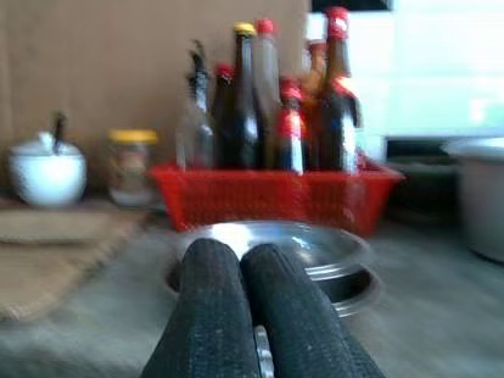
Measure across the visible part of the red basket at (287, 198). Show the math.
Physical size ≈ 27.1 cm
Edges: (165, 201), (386, 197)
Size in the image = √((386 − 165)² + (201 − 197)²) = 221 px
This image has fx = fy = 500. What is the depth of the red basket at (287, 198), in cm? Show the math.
Depth = focal length × physical size ÷ size in the image = 500 × 27.1 ÷ 221 = 61.3 cm
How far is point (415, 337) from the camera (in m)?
0.350
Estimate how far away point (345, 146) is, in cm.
60.4
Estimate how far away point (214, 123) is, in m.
0.648
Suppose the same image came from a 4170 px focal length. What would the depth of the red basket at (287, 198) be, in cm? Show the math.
Depth = focal length × physical size ÷ size in the image = 4170 × 27.1 ÷ 221 = 511.3 cm
